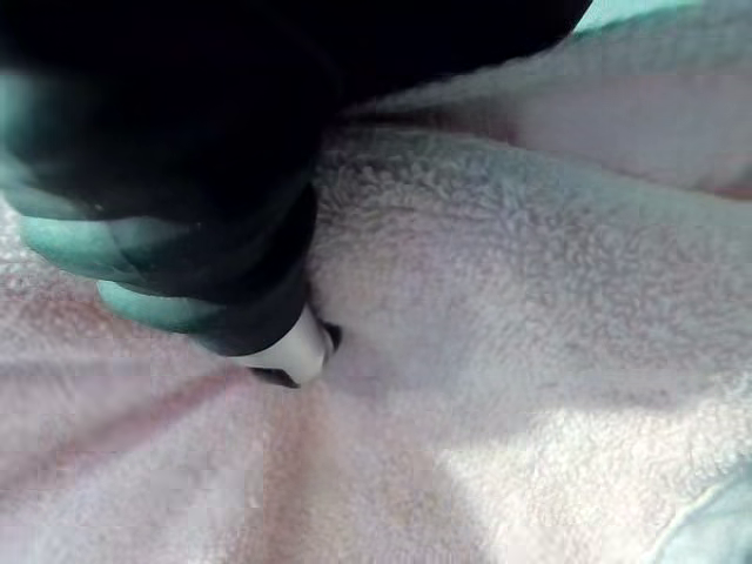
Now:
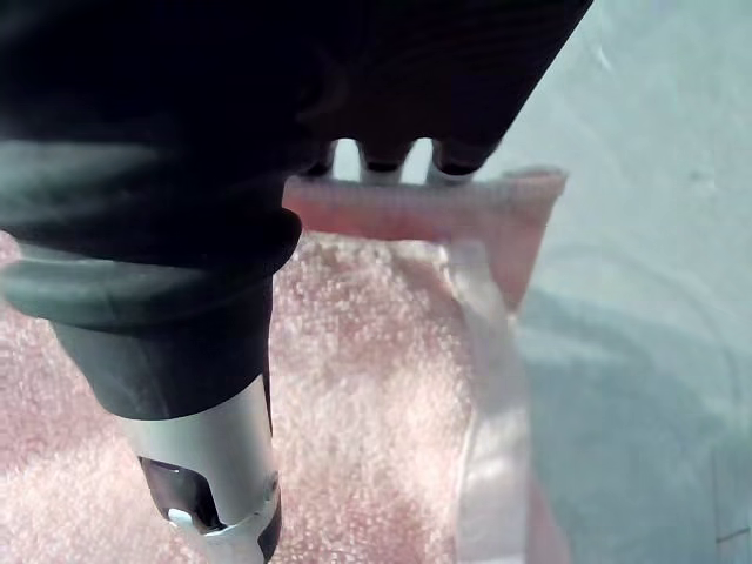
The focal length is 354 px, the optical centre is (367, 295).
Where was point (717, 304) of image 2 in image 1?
out of view
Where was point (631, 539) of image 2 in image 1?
out of view
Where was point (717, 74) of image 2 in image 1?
out of view
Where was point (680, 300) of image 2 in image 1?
out of view
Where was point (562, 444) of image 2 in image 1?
out of view
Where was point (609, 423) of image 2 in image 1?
out of view
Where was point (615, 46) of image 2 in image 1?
out of view
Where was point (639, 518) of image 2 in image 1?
out of view
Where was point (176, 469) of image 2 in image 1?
moved
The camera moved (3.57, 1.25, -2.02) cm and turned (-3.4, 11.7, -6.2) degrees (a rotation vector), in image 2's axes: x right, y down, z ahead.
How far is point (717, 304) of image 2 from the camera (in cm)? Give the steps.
Same point in image 1: out of view, so can't triangulate
Depth by eye ≈ 27.8 cm
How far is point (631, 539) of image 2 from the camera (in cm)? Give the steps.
Same point in image 1: out of view, so can't triangulate
Depth by eye ≈ 22.3 cm
